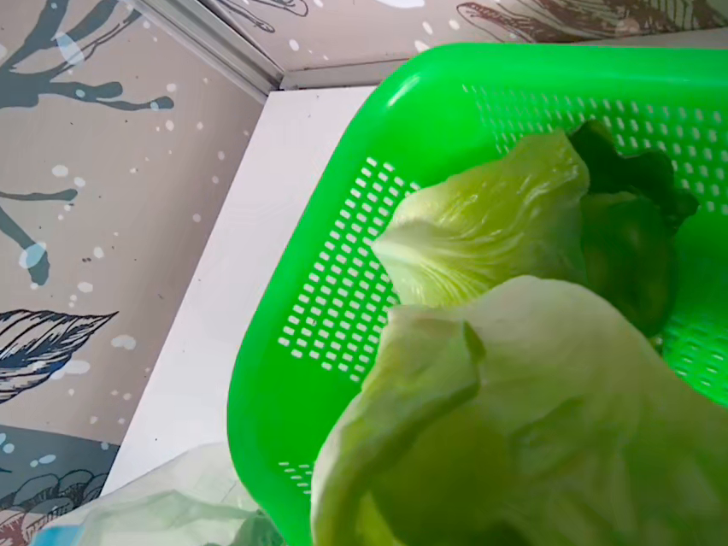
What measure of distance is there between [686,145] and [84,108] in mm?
593

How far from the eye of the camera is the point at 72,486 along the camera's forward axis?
68.8 centimetres

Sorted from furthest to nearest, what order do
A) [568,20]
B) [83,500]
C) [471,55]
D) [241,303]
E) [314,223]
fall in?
[83,500] > [241,303] > [568,20] > [314,223] > [471,55]

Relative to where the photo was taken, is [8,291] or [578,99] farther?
[8,291]

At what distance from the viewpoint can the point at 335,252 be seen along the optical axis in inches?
14.88

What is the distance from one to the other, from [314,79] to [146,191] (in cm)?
23.1

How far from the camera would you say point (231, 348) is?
22.33 inches

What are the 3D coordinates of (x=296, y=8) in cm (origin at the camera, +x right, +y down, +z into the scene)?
(-6.6, -24.7, 59.6)

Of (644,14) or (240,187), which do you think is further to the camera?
(240,187)

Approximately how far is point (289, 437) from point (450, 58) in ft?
0.775

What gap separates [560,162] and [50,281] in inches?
22.84

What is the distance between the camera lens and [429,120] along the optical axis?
1.227 ft

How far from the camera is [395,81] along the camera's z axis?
0.364 meters

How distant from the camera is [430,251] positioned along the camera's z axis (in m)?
0.305

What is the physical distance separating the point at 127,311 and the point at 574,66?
58.5 cm

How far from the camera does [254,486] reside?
1.057 feet

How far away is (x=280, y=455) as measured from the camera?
352 millimetres

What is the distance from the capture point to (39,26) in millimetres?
600

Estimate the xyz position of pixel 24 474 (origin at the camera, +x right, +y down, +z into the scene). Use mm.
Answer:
(-376, 211, 654)

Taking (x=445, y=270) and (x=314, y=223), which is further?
(x=314, y=223)

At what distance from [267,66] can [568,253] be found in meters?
0.571

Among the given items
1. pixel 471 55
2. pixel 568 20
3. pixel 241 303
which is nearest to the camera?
pixel 471 55

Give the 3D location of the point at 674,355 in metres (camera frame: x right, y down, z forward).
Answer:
(0.159, 0.040, 0.283)
